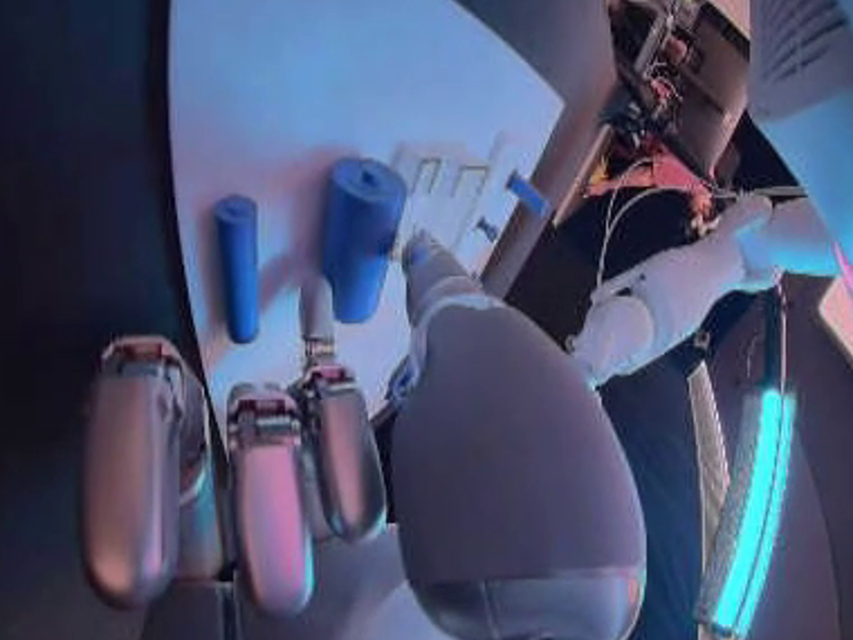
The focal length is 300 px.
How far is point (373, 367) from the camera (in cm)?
30.7
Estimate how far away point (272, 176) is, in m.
0.10
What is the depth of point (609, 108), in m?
0.44
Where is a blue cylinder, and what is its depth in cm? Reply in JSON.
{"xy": [367, 198], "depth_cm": 11.0}
